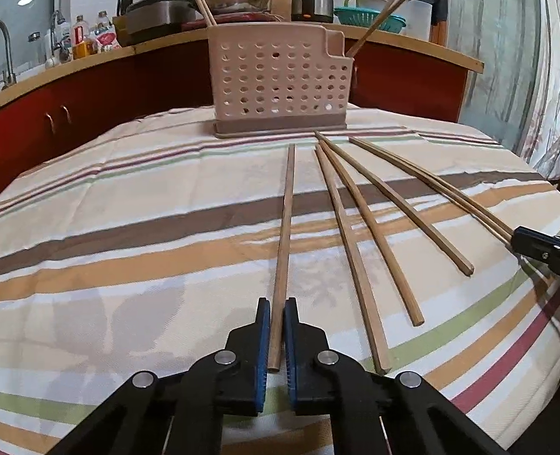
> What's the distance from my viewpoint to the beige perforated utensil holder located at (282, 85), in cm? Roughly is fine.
approximately 29 centimetres
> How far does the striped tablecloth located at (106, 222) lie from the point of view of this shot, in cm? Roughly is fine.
approximately 19 centimetres
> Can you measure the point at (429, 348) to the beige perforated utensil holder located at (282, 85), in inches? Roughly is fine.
approximately 12 inches
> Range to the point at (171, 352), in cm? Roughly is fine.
approximately 11 centimetres
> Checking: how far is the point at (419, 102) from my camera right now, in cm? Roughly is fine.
approximately 62 centimetres
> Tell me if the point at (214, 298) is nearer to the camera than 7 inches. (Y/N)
Y
